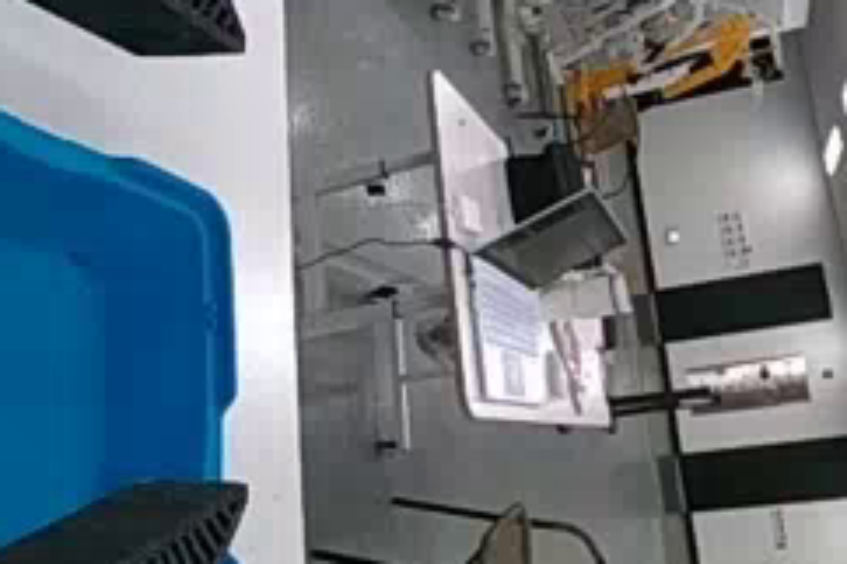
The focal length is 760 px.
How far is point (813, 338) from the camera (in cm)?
820.3
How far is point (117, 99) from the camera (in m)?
0.479
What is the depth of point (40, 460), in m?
0.383
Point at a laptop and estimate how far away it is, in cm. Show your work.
Location: (565, 236)
Opposite edges: (484, 386), (570, 198)
Size in the image = sqrt((570 - 484)**2 + (386 - 198)**2) = 207 px
Actual size ~ 34.0 cm
Distance from the camera = focal length * actual size / size in the image = 760 * 34.0 / 207 = 124.8 cm
